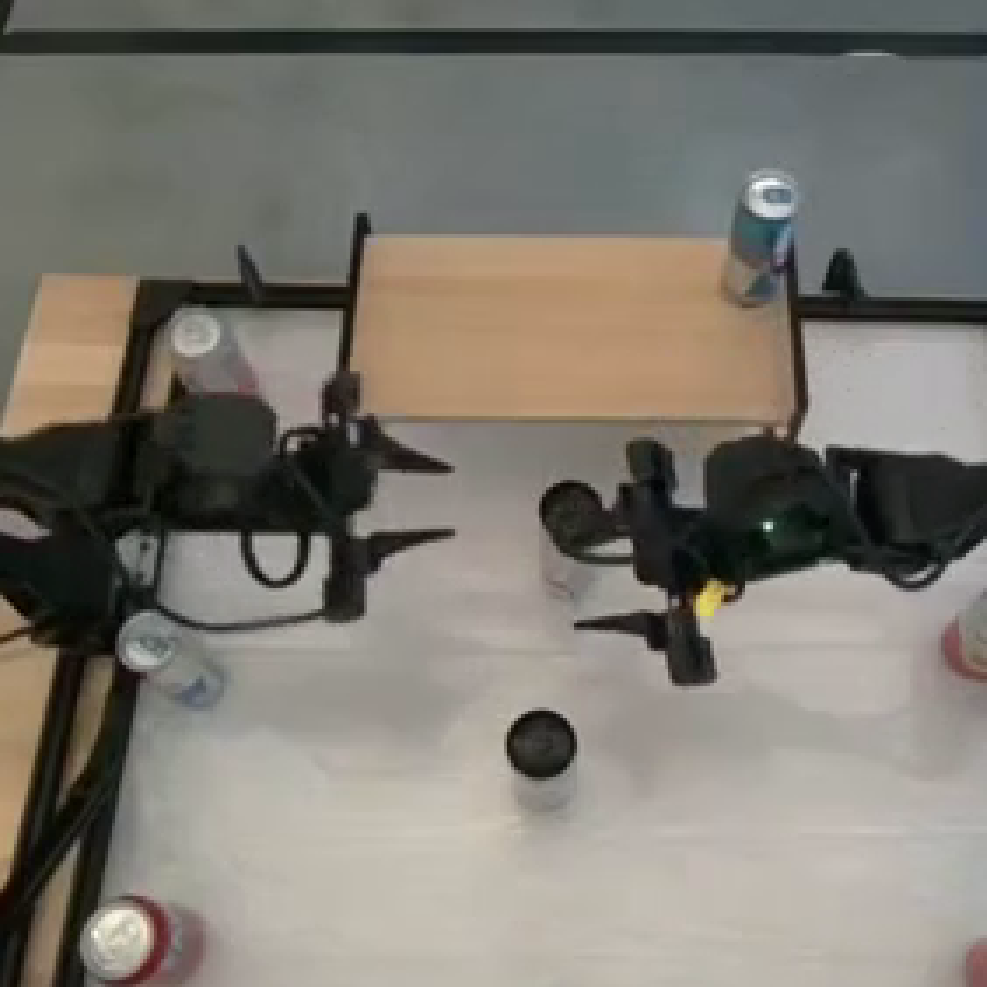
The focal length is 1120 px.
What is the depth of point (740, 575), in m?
0.787
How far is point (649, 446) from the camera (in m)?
0.819
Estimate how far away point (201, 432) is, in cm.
69.5
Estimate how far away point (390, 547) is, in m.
0.808
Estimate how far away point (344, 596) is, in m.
0.779
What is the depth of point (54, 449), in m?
0.736
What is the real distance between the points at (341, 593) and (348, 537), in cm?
4.5
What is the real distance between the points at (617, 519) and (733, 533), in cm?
9.2
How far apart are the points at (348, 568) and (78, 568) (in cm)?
28.4
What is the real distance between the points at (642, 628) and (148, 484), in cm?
34.9
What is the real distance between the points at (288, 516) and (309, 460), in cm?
4.3
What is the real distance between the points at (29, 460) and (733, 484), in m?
0.459
